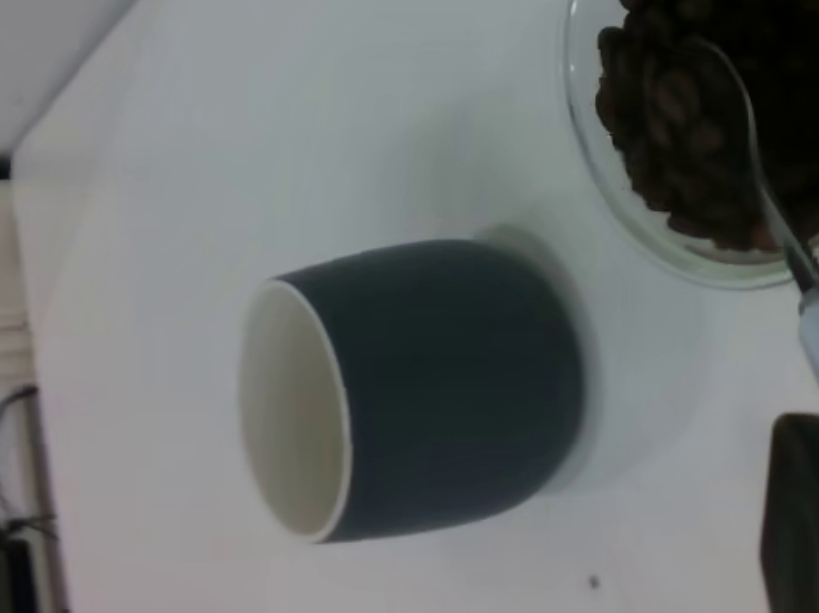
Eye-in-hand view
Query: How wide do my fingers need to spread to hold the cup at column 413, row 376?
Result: 11.1 cm
